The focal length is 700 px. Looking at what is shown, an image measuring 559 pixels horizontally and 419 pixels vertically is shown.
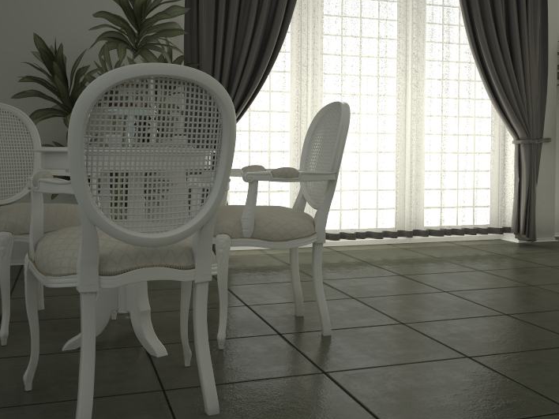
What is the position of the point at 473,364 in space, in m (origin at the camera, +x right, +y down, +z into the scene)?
(0.75, 0.60, 2.69)

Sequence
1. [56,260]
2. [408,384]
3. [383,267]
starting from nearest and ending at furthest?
[56,260], [408,384], [383,267]

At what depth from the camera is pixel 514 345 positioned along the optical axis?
2951 mm

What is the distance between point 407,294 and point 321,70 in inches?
90.7

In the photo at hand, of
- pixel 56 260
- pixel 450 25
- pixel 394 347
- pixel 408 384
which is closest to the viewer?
pixel 56 260

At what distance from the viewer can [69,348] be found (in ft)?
9.67

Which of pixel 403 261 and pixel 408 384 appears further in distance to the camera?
pixel 403 261

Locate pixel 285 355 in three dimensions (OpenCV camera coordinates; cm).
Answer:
(3, 58, 284)

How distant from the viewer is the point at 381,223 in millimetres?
5827

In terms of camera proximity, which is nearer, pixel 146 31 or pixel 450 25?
pixel 146 31

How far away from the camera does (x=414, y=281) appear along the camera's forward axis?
444 cm

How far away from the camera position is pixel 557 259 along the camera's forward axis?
17.5 feet

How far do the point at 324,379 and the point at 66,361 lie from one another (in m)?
1.02

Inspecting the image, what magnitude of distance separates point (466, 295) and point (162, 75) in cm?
264

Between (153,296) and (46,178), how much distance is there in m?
2.03

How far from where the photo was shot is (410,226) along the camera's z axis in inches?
233

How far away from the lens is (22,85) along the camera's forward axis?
5071mm

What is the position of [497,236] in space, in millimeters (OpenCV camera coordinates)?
(2079, 258, 6569)

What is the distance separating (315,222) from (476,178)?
11.1ft

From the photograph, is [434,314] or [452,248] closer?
[434,314]

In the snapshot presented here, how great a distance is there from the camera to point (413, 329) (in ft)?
10.6

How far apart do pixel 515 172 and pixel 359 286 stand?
2504 mm

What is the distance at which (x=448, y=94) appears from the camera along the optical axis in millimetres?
5938
